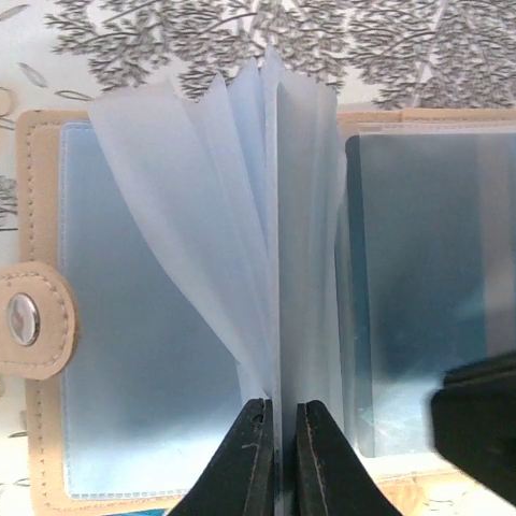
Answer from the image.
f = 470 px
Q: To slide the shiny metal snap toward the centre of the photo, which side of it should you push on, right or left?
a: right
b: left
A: b
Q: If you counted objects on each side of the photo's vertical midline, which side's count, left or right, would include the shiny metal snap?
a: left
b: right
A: a
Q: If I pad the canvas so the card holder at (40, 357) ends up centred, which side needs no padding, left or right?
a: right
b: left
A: a
